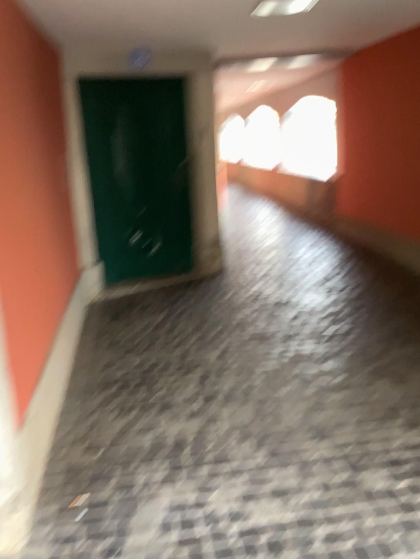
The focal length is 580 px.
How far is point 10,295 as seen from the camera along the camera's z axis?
2366 mm

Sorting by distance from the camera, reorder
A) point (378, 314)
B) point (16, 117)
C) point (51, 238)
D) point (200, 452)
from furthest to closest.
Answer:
1. point (378, 314)
2. point (51, 238)
3. point (16, 117)
4. point (200, 452)

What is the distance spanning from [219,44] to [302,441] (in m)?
3.29

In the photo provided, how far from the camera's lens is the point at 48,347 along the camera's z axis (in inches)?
126

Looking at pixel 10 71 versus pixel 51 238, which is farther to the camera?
pixel 51 238

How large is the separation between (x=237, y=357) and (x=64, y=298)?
1401 mm

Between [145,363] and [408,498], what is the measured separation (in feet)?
6.18

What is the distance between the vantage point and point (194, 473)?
2478 millimetres

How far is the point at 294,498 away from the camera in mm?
2286

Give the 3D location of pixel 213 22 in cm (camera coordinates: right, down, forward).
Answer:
(2, -170, 384)

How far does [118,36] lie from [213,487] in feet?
9.94

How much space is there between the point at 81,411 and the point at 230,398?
0.80 m

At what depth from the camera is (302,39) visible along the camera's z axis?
473 cm

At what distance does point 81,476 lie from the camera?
8.23 feet

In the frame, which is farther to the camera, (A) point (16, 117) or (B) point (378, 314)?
(B) point (378, 314)

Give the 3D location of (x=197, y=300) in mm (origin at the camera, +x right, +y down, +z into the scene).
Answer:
(-107, 183, 4878)

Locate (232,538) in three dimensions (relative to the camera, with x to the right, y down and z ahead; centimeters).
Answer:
(8, 94, 209)

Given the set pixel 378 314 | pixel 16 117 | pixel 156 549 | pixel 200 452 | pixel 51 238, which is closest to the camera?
pixel 156 549

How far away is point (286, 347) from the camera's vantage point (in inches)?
149

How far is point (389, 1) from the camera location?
3640 millimetres

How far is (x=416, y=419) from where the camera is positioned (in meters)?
2.79

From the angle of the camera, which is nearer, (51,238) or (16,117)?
(16,117)

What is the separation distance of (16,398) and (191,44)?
10.6 ft
